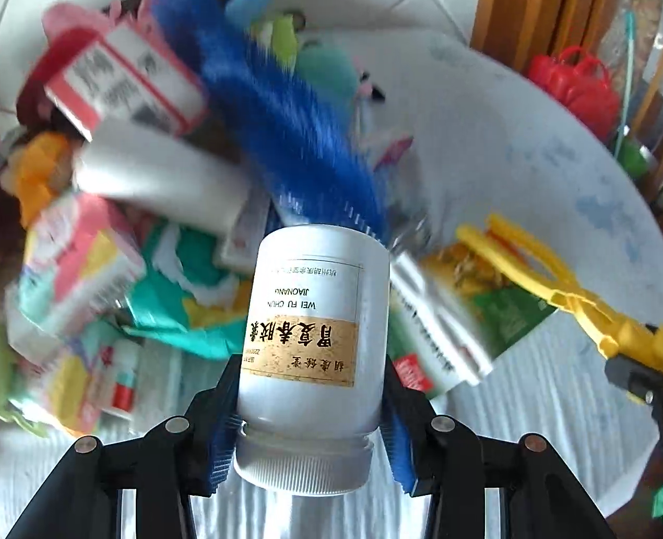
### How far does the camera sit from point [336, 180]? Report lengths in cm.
About 18.0 cm.

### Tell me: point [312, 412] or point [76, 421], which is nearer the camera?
Point [312, 412] is closest.

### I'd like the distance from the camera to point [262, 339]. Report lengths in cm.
That's 9.1 cm.

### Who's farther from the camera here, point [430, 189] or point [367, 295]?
My answer is point [430, 189].

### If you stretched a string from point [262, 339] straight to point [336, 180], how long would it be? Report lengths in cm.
Around 11.7 cm.

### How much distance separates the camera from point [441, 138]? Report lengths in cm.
Around 34.5 cm.

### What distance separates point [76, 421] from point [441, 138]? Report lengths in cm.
Around 43.7 cm, point to point.

